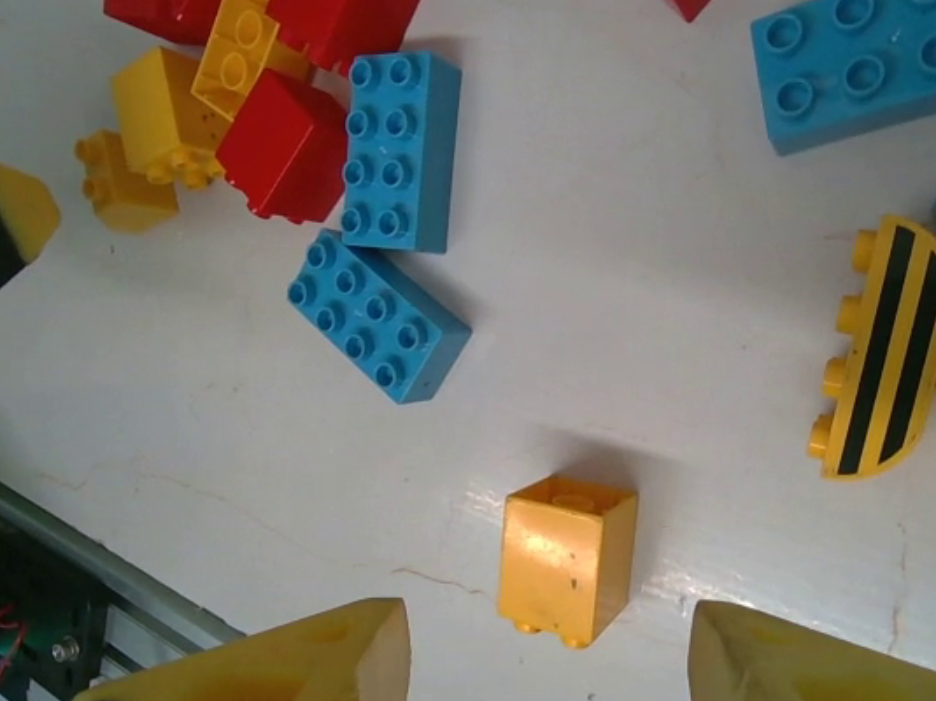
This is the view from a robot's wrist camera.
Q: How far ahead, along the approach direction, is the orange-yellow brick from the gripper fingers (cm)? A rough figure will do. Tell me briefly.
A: Estimated 9 cm.
